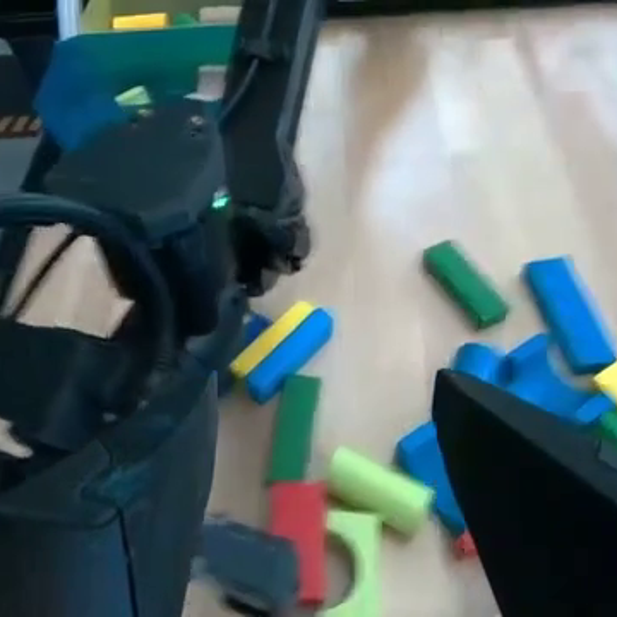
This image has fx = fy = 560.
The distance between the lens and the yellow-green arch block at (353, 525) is 0.31 m.
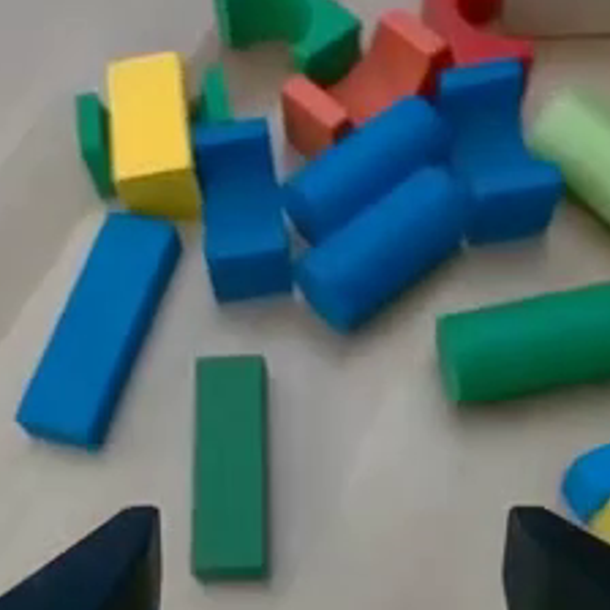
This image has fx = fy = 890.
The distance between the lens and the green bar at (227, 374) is 0.30 m.
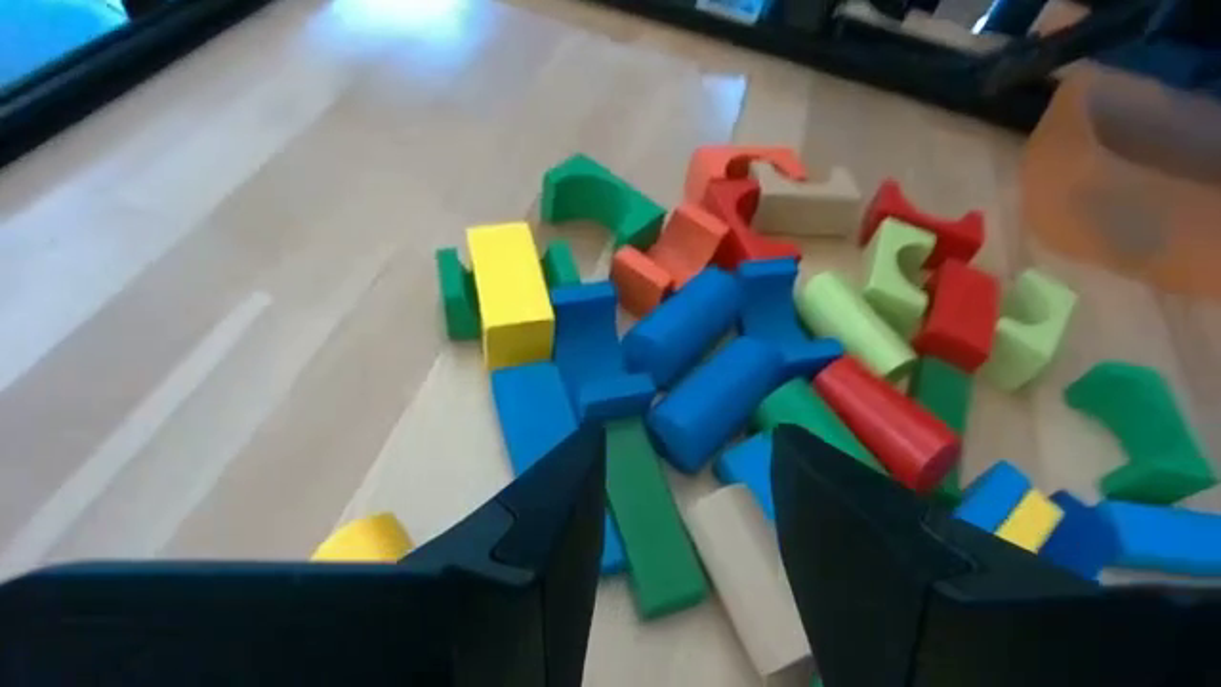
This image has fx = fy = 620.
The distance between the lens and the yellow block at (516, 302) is 0.26 m.
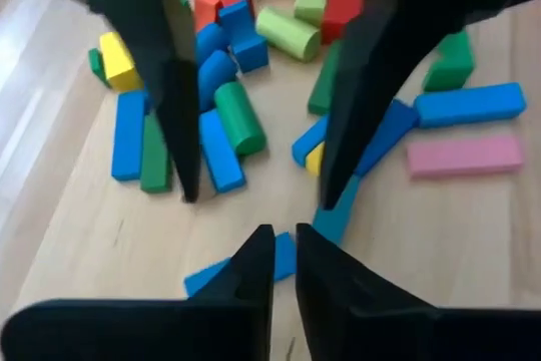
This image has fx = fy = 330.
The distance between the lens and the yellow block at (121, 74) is 0.31 m.
